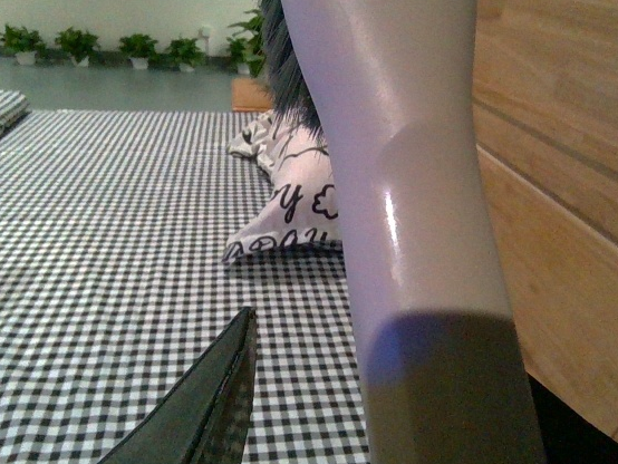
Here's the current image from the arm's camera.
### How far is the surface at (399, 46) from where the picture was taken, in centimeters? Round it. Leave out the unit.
8

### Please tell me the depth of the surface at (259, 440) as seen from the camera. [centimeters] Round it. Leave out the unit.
50

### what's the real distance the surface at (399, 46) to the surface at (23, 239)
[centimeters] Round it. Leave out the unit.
89

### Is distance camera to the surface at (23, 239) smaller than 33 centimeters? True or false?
False

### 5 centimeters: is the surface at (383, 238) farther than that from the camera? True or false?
True

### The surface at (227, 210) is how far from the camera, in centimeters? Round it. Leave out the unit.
95

